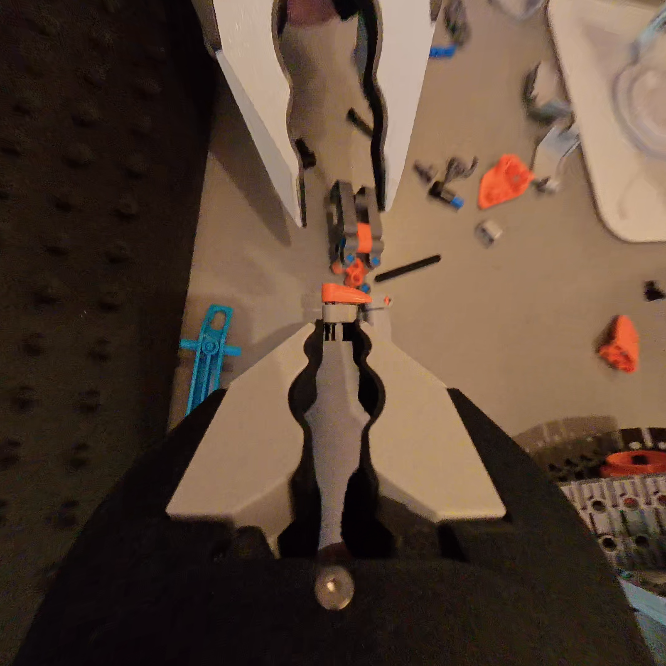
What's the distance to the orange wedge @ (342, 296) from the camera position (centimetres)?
14.9cm
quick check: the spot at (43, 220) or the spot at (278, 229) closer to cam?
The spot at (43, 220)
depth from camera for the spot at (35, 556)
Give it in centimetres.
12.1cm
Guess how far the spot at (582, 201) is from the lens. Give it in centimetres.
26.0cm
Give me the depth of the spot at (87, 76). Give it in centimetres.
17.1cm
